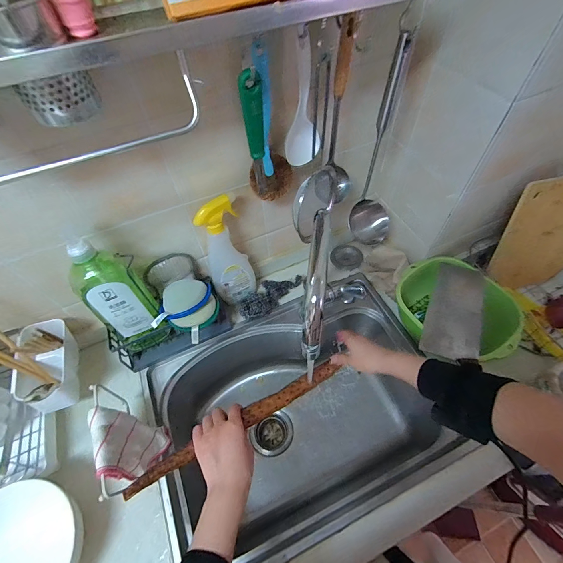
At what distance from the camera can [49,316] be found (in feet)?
1.961

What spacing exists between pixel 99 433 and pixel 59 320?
25.2 cm

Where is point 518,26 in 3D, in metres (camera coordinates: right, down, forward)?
(0.285, -0.307, 0.362)

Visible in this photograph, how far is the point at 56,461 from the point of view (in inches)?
22.08

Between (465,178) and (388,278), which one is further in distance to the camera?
(388,278)

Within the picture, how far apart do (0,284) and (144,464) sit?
397 mm

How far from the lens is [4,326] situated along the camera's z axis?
550 millimetres

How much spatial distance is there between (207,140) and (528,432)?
0.539 metres

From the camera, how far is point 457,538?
99.3 centimetres

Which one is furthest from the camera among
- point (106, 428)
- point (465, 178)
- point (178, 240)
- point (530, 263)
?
point (530, 263)

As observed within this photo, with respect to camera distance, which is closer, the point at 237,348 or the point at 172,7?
the point at 172,7

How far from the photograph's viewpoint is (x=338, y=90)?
45.9 centimetres

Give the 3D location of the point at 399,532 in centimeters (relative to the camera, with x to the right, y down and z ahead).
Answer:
(20.0, 42.5, 51.0)

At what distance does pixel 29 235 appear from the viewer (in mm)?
470

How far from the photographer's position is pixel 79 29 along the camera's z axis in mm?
263

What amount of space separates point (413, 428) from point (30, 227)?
32.67 inches

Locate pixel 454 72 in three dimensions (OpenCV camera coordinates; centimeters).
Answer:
(26.5, -32.0, 45.9)

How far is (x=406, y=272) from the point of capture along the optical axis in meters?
0.659

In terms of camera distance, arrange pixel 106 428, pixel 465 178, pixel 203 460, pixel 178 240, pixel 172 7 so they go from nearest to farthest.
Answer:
pixel 172 7
pixel 203 460
pixel 106 428
pixel 465 178
pixel 178 240

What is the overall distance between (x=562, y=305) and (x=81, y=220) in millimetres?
986

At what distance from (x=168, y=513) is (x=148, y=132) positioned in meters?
0.619

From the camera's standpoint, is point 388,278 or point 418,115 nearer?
point 418,115

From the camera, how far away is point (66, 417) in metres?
0.613
